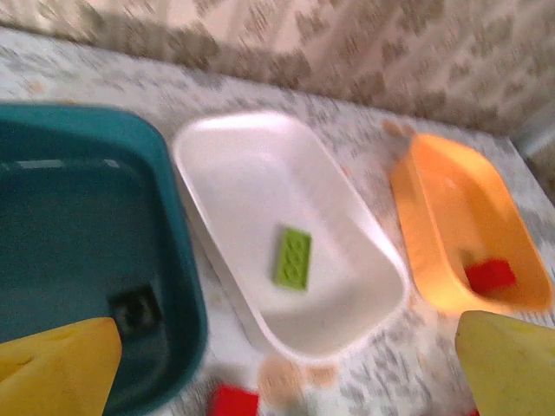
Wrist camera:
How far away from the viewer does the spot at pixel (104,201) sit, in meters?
0.309
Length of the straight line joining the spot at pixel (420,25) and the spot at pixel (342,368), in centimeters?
46.3
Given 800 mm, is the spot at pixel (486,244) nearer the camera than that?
yep
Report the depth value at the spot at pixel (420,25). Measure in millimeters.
476
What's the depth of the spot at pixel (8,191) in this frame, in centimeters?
28.3
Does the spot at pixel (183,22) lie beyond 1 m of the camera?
nope
